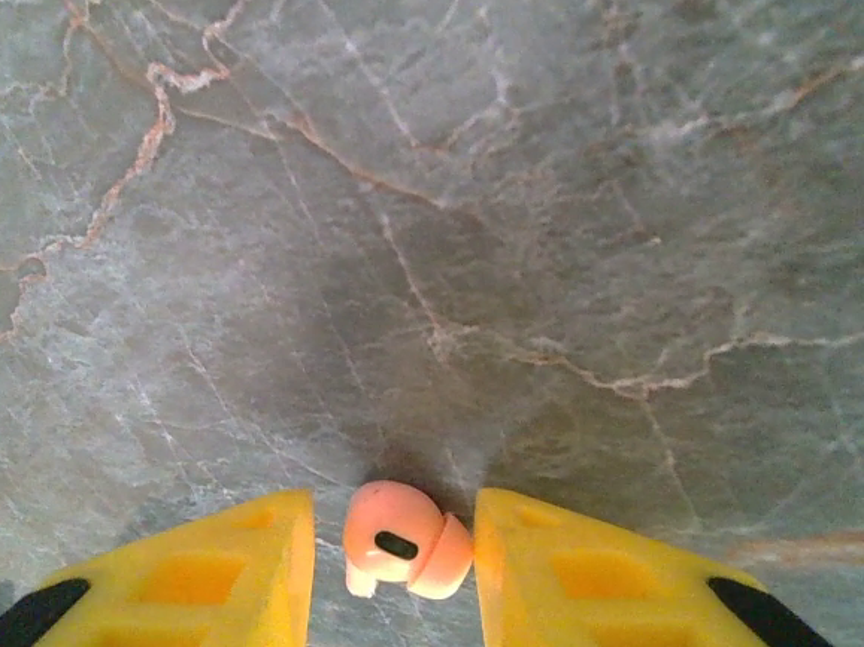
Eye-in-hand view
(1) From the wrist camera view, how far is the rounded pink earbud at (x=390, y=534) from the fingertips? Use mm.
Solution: 3 mm.
